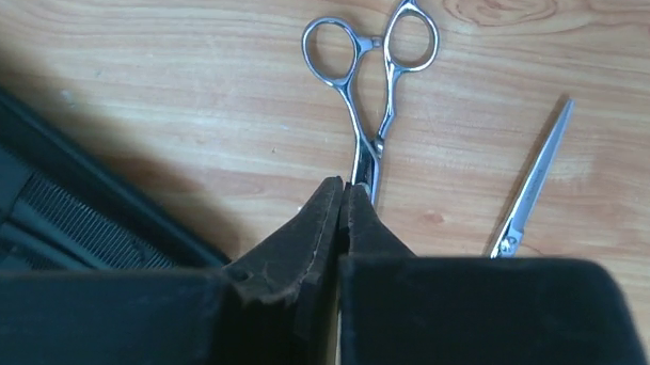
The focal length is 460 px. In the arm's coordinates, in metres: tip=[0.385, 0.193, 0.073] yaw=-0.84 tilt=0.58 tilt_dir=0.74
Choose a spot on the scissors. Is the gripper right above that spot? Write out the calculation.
Scissors: pixel (370, 145)
Where the gripper would land: (350, 137)
Error right in the picture: about 0.010 m
Error up in the picture: about -0.004 m
Picture right, in the arm's axes = (cos(yaw), sin(yaw)) = (cos(-0.84), sin(-0.84)) = (0.667, -0.745)
Picture up, in the arm's axes = (-sin(yaw), cos(yaw)) = (0.745, 0.667)
Move = error right * picture right + error up * picture up = 0.010 * (0.667, -0.745) + (-0.004) * (0.745, 0.667) = (0.004, -0.010) m
New position = tip + move = (0.385, 0.193) + (0.004, -0.010) = (0.389, 0.183) m
Distance to move = sqrt(0.004^2 + (-0.010)^2) = 0.011 m
Lined up (within 0.02 m)? 0.011 < 0.02, so yes
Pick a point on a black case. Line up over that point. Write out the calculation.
Black case: pixel (25, 207)
Where the gripper would land: (350, 137)
Error right in the picture: about -0.143 m
Error up in the picture: about -0.028 m
Picture right, in the arm's axes = (cos(yaw), sin(yaw)) = (cos(-0.84), sin(-0.84)) = (0.667, -0.745)
Picture up, in the arm's axes = (-sin(yaw), cos(yaw)) = (0.745, 0.667)
Move = error right * picture right + error up * picture up = -0.143 * (0.667, -0.745) + (-0.028) * (0.745, 0.667) = (-0.116, 0.088) m
New position = tip + move = (0.385, 0.193) + (-0.116, 0.088) = (0.269, 0.281) m
Distance to move = sqrt((-0.116)^2 + 0.088^2) = 0.146 m
Already lined up (within 0.02 m)? 0.146 >= 0.02, so no
